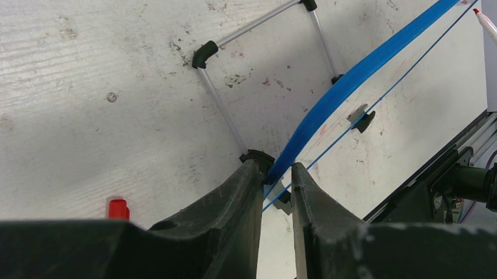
Along the tool axis, the marker near 495,35 sits beyond the tool tip by 18.5 cm.
With the gripper as reference, the marker near 495,35 sits to the right.
